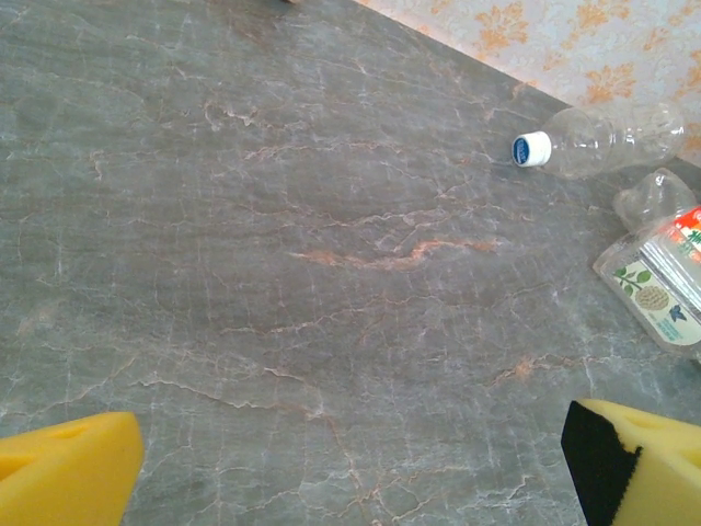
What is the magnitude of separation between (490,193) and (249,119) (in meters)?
0.214

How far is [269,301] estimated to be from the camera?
0.267 metres

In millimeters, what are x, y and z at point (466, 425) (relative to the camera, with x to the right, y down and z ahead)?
(77, 103, 274)

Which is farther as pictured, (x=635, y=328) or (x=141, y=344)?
(x=635, y=328)

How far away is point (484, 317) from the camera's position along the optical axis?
12.50 inches

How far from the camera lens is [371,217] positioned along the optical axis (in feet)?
1.063

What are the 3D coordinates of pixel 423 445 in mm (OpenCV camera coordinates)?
(47, 109, 259)

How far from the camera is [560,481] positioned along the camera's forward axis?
27.8 cm

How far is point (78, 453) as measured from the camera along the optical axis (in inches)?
3.01

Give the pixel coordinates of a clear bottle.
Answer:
(608, 141)

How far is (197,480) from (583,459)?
188 millimetres

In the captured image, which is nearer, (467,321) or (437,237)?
(467,321)

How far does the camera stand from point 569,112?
392 mm

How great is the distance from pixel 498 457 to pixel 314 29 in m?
0.389

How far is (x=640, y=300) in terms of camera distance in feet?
1.153

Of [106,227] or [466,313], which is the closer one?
[106,227]

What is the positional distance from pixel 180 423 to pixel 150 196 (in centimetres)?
14.0

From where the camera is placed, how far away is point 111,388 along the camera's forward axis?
0.714 ft
